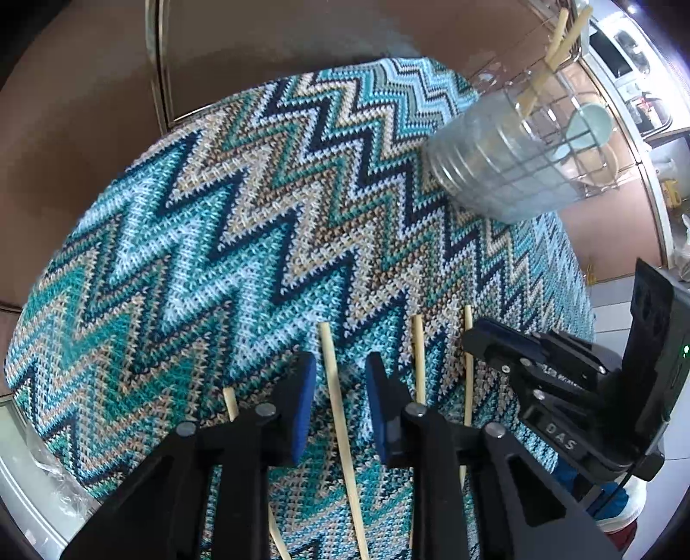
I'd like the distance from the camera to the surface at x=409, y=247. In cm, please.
16.8 centimeters
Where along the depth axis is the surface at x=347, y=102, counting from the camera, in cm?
16.8 centimeters
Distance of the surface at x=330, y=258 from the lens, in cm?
14.4 centimeters
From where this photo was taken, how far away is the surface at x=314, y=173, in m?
0.148 meters
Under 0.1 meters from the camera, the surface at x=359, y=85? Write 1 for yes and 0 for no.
0
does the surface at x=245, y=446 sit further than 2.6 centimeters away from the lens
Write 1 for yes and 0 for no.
1
